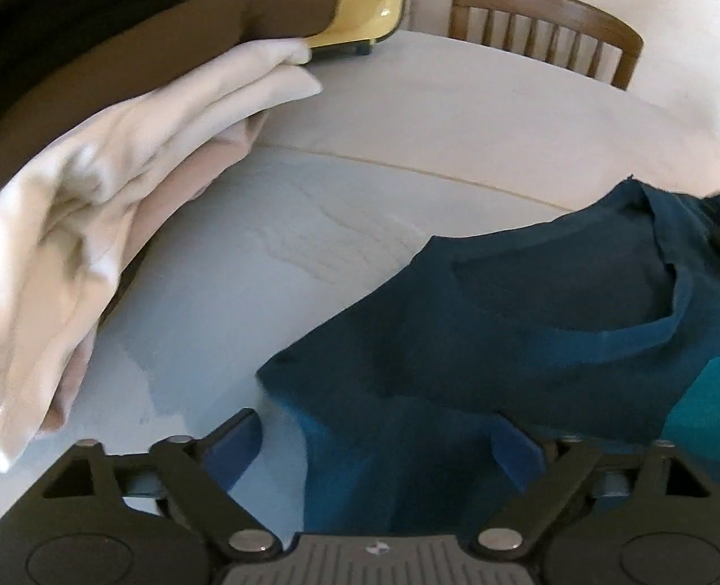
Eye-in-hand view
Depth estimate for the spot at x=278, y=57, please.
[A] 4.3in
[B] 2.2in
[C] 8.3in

C

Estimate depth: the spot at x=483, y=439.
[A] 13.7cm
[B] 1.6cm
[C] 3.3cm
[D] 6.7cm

A

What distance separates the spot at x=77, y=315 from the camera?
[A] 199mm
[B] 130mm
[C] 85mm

B

